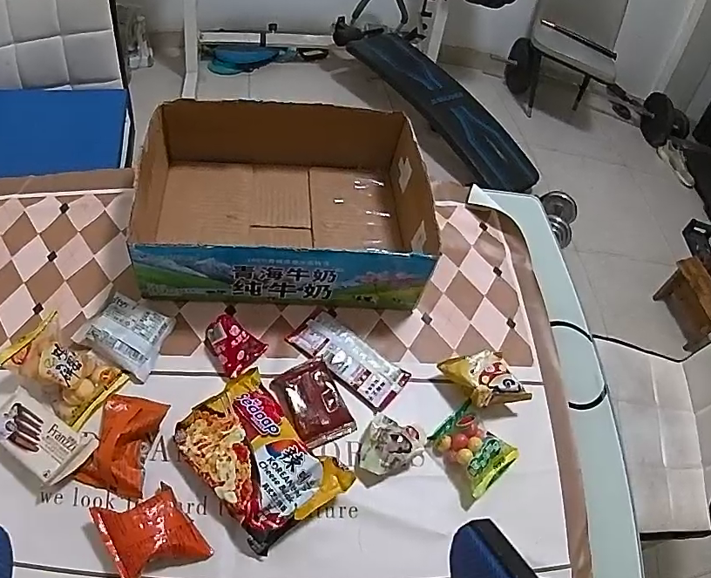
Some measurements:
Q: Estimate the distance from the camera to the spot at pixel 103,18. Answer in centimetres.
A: 101.1 cm.
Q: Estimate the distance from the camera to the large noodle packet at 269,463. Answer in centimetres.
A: 46.5 cm.
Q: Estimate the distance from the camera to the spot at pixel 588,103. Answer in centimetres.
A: 259.4 cm.
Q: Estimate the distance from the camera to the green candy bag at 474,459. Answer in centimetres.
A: 51.7 cm.
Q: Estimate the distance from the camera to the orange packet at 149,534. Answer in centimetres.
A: 40.9 cm.
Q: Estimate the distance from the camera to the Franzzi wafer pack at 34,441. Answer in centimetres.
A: 43.8 cm.
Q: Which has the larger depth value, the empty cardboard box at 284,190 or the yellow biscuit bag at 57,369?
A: The empty cardboard box.
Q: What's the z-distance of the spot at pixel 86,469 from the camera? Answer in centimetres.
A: 44.9 cm.
